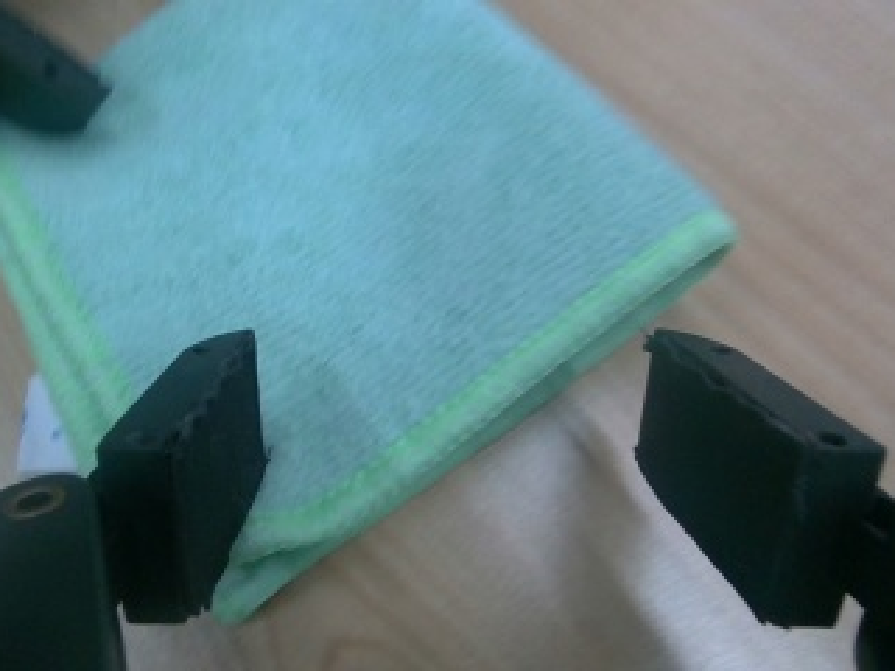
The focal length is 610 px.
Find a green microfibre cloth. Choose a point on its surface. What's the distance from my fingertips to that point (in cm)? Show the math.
Where the fingertips would meet: at (447, 370), depth ≈ 11.2 cm
Green microfibre cloth: at (353, 183), depth ≈ 13.3 cm
Forward = object depth - fingertip depth = 13.3 - 11.2 = 2.1 cm
Right of the fingertips ≈ -1.9 cm
Down from the fingertips ≈ -4.0 cm
Distance = sqrt(forward^2 + right^2 + down^2) = sqrt(2.1^2 + (-1.9)^2 + (-4.0)^2) = 4.9 cm
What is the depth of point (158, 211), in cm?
14.5
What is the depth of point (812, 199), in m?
0.142
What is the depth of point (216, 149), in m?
0.151
